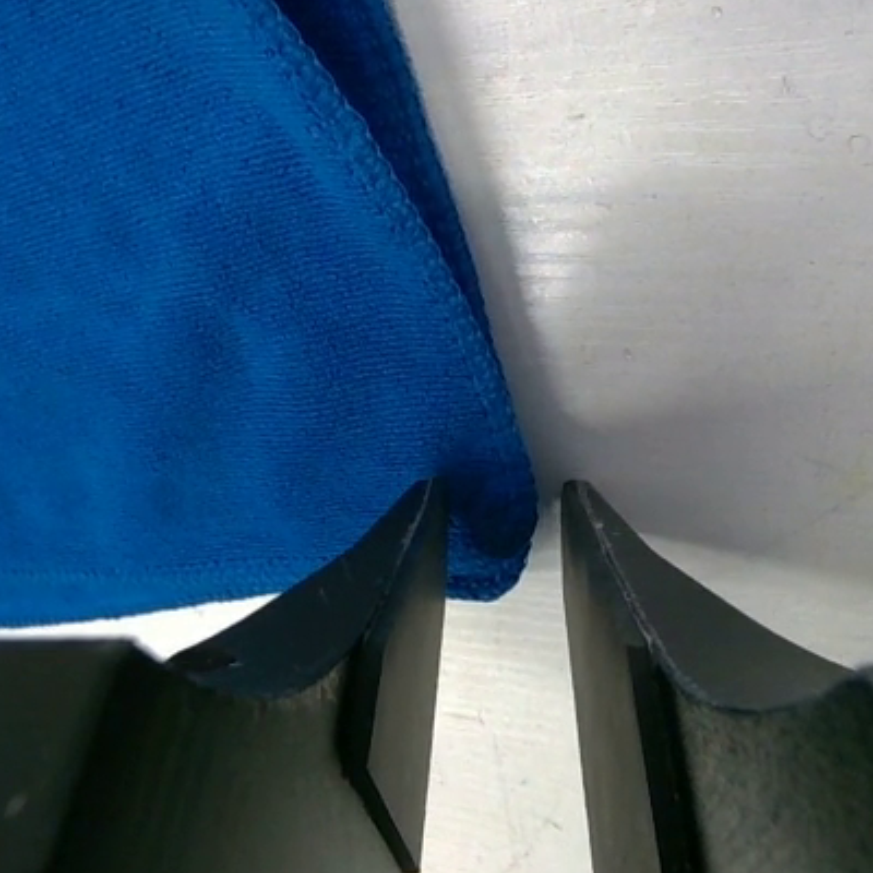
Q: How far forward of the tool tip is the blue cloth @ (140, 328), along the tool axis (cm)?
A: 2.9 cm
